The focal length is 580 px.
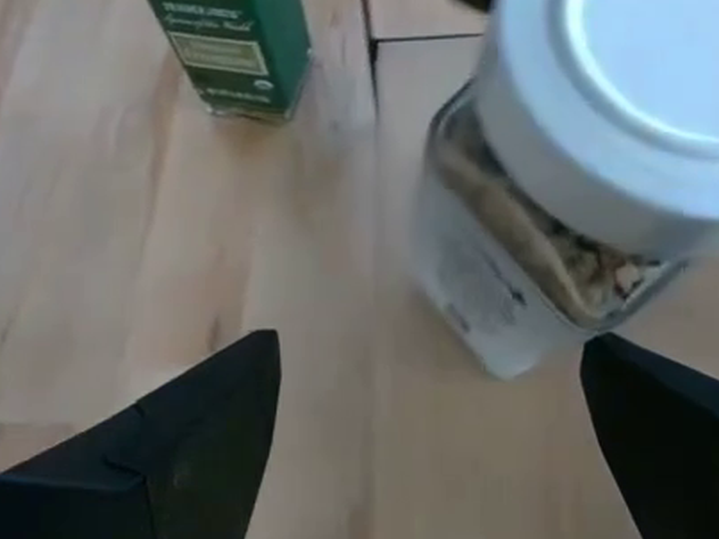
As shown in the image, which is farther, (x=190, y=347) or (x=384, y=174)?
(x=190, y=347)

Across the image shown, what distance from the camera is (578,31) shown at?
0.061m

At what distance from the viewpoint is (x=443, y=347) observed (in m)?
0.161

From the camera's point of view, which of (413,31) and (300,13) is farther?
(413,31)

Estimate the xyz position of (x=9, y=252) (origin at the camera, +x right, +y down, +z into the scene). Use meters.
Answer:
(-0.144, -0.007, 0.242)

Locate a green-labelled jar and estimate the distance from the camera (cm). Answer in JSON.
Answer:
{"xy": [218, 22], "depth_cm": 20.1}

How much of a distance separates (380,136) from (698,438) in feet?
0.466

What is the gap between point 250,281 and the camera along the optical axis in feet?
0.737

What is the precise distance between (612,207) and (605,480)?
4.20 inches

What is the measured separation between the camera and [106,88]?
27.4 cm

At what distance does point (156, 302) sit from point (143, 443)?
16.9 cm

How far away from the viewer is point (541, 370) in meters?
0.155

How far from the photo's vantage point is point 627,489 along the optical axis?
0.090 meters

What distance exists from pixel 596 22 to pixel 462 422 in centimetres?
11.2

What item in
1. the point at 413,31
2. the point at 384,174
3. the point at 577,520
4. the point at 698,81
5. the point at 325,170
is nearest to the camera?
the point at 698,81

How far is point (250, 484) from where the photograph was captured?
0.298 feet

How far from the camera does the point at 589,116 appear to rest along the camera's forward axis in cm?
5.9

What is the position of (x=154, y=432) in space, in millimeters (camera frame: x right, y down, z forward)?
(-24, 19, 68)
